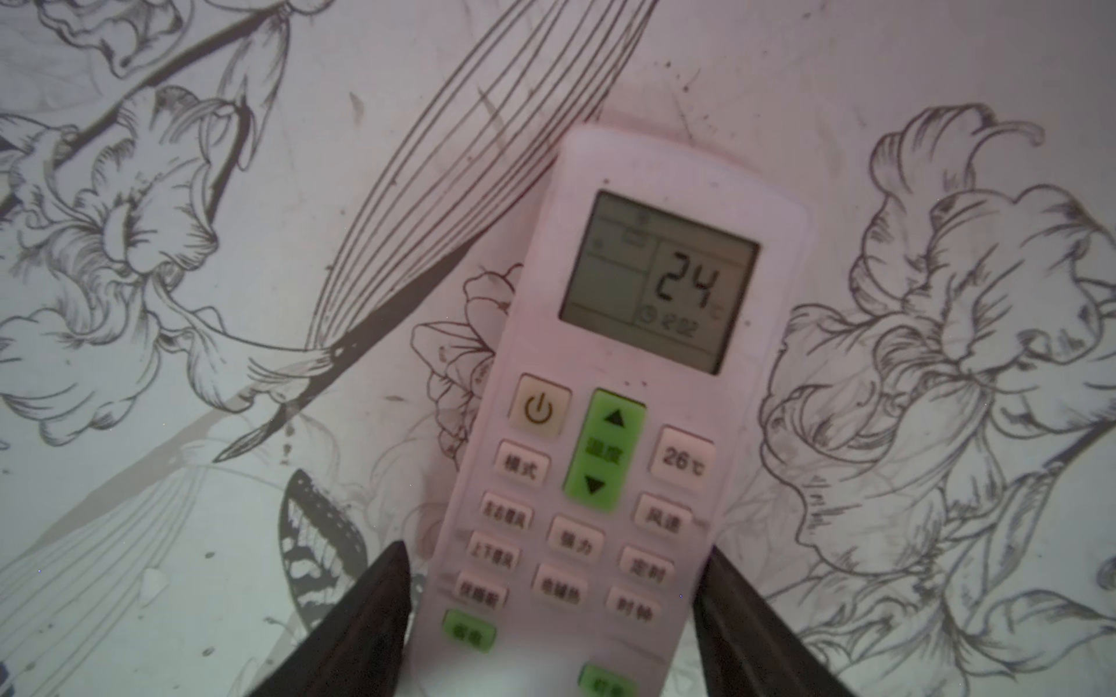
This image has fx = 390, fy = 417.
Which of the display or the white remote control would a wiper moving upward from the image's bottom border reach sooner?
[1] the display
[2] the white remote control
2
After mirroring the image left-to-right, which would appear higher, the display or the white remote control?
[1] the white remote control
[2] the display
2
